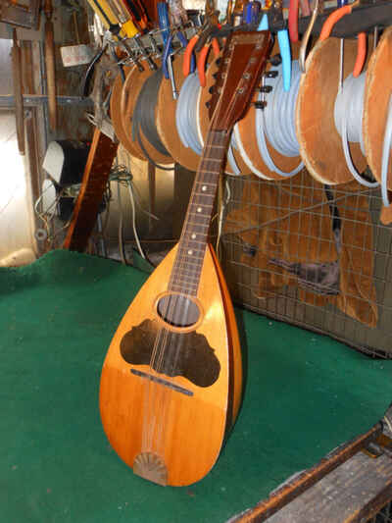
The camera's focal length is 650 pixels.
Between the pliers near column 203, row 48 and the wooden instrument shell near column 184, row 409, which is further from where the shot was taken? pliers
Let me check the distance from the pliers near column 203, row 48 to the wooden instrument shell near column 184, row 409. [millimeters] 508
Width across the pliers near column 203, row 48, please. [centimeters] 4.5
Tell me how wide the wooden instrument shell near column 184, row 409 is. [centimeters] 17.1
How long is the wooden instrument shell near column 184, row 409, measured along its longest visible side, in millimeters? 294
